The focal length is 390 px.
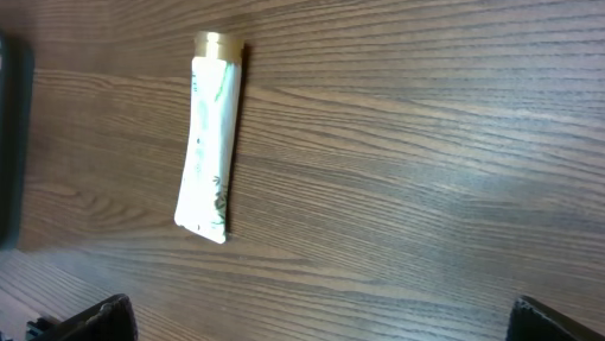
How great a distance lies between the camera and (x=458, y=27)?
1.031ft

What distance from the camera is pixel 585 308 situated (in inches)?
10.71

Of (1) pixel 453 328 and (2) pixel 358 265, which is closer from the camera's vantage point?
(1) pixel 453 328

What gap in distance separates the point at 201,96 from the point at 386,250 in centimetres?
23.2

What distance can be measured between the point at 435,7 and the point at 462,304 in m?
0.251

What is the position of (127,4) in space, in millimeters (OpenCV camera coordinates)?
(-222, -211, 498)

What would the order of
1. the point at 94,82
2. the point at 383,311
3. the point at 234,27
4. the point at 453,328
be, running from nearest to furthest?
the point at 453,328 → the point at 383,311 → the point at 234,27 → the point at 94,82

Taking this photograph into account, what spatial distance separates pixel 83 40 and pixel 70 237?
273mm

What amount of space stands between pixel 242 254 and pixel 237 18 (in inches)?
10.00

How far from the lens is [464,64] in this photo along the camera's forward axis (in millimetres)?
312

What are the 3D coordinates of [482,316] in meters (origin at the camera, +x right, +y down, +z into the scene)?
(0.147, 0.119, 0.305)

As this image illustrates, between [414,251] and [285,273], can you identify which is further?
[285,273]

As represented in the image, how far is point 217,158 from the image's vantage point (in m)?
0.393

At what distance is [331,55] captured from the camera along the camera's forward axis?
36.8 cm

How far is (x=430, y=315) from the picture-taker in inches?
12.77

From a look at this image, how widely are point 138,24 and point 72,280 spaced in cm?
36.4

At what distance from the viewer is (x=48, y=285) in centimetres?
58.0

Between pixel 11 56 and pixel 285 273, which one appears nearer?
pixel 285 273

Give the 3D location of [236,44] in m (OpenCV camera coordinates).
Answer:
(-0.066, -0.127, 0.392)

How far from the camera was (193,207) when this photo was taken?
42.2 centimetres

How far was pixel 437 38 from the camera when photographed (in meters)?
0.322

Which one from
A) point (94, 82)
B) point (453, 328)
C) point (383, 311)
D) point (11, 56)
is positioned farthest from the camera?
point (11, 56)

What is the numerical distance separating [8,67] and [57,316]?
366mm
